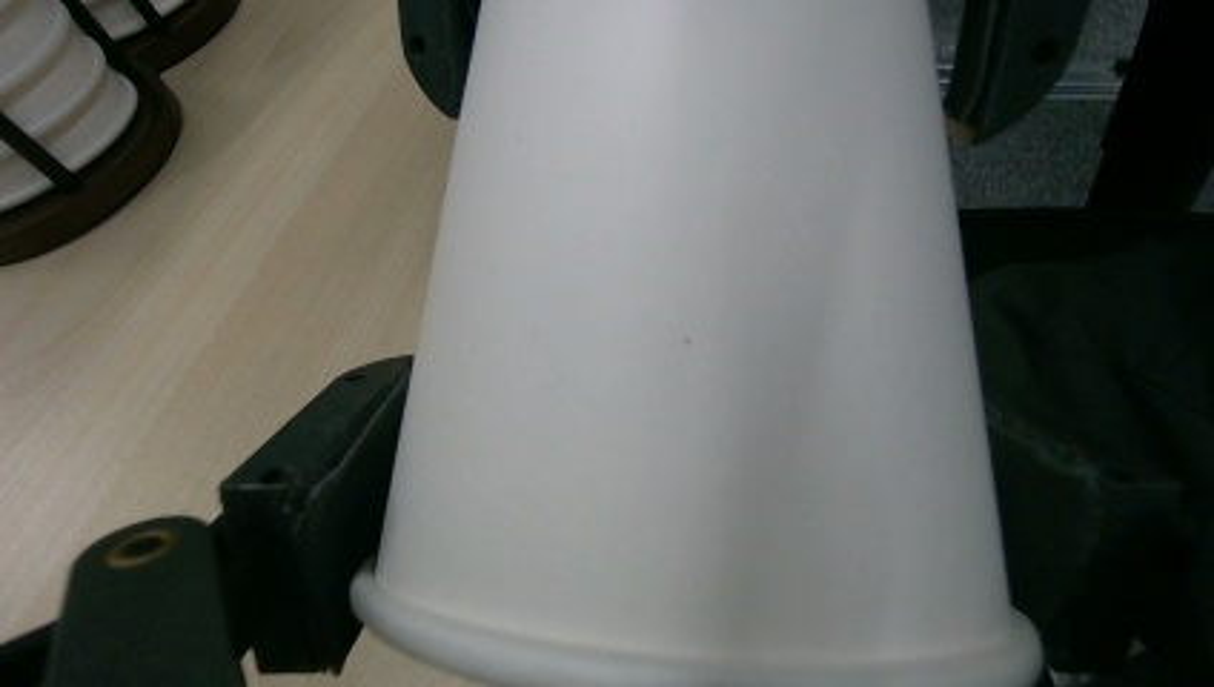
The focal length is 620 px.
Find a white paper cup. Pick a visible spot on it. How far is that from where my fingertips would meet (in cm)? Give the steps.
Where the fingertips would meet: at (659, 384), depth ≈ 11.4 cm
White paper cup: at (694, 505), depth ≈ 5.2 cm
Ahead = object depth − fingertip depth = 5.2 − 11.4 = -6.2 cm
Right of the fingertips ≈ -0.2 cm
Down from the fingertips ≈ 0.6 cm
Total distance = √(ahead² + right² + down²) = √((-6.2)² + (-0.2)² + 0.6²) = 6.2 cm
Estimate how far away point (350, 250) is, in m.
0.20
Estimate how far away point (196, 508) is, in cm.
15.9
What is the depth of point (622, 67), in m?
0.06
